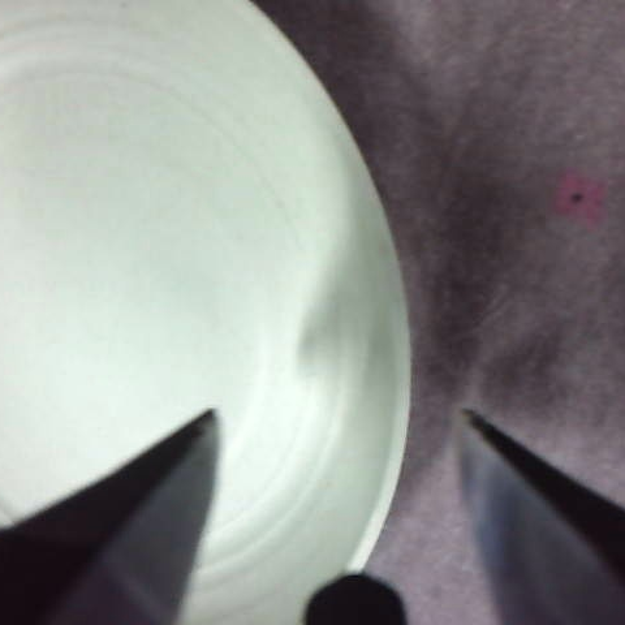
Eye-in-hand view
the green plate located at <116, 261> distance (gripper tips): 3.7 in
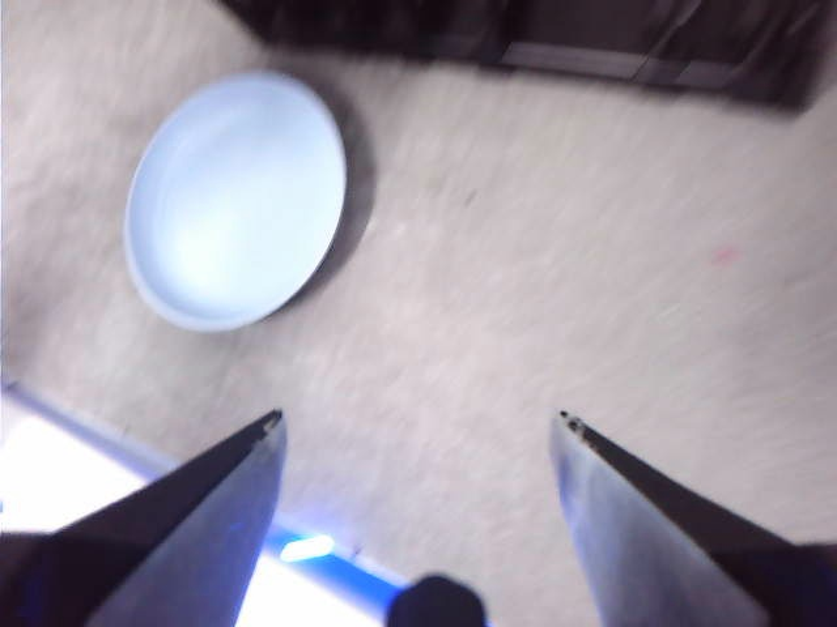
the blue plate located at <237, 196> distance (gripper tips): 15.6 in
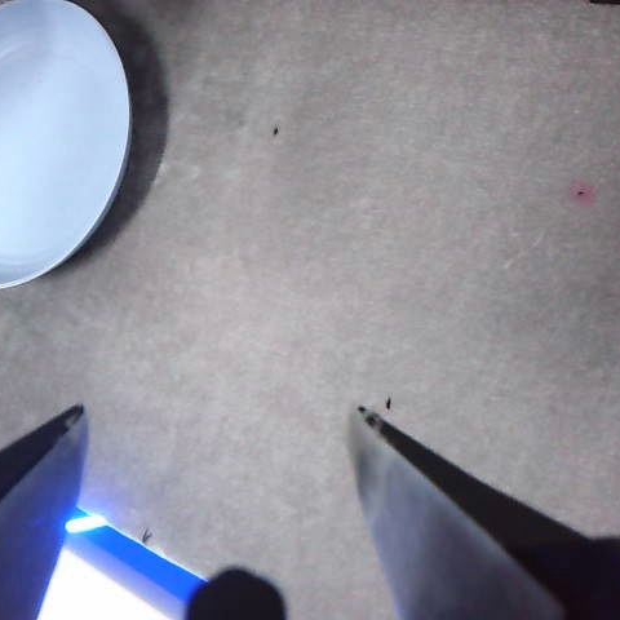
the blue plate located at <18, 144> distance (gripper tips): 14.1 in
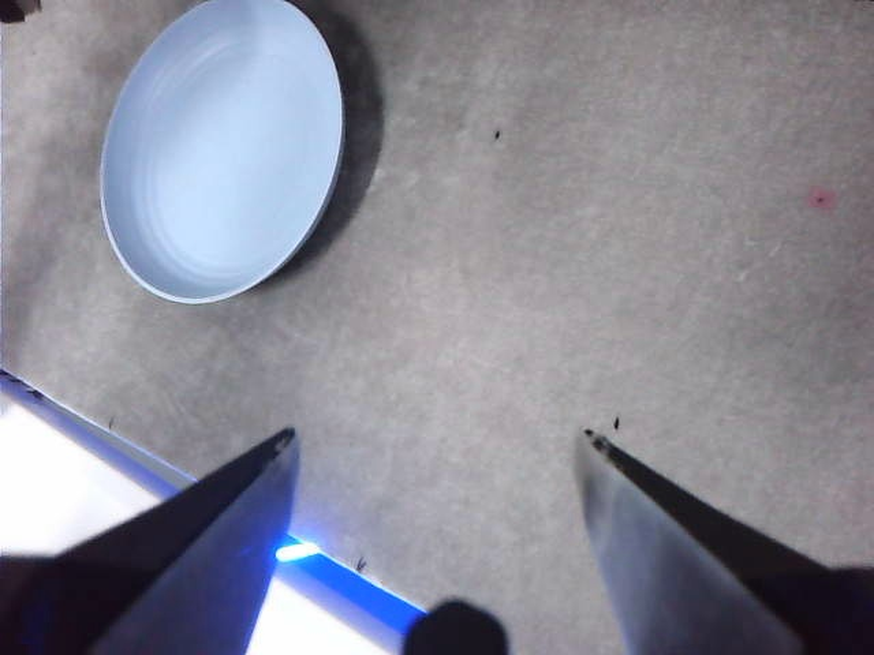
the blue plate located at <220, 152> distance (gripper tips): 14.2 in
